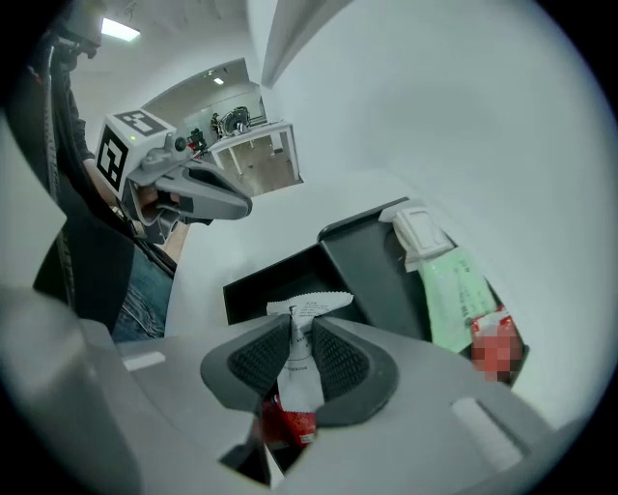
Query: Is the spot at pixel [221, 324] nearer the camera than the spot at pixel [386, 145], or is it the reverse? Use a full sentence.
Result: Of the spot at pixel [221, 324] and the spot at pixel [386, 145], nearest the camera position is the spot at pixel [221, 324].
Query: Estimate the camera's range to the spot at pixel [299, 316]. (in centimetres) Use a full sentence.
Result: The spot at pixel [299, 316] has a depth from the camera of 10.4cm.
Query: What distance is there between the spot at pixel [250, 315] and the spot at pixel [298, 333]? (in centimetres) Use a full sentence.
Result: From the spot at pixel [250, 315] to the spot at pixel [298, 333] it is 9.6cm.
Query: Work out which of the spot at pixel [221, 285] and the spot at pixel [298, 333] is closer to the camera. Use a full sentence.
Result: Of the two, the spot at pixel [221, 285] and the spot at pixel [298, 333], the one nearest the camera is the spot at pixel [298, 333].
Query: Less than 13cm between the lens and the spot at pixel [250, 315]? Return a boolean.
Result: False
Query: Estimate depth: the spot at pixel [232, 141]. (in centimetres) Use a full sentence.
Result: The spot at pixel [232, 141] lies at roughly 139.4cm from the camera.
